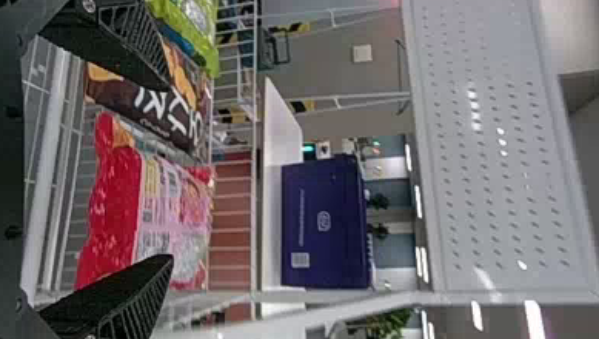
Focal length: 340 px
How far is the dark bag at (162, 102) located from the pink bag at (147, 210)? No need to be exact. That's roughly 149 mm.
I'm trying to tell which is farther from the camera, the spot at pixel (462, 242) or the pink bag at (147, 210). The spot at pixel (462, 242) is further.
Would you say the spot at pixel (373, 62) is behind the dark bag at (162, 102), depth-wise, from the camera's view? Yes
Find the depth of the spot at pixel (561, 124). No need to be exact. Depth: 435 mm.
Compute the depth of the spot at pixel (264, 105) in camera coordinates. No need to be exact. About 1351 mm.
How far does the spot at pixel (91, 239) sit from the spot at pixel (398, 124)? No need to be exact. They're about 2772 mm apart.
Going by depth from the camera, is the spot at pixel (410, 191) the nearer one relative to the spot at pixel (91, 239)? No
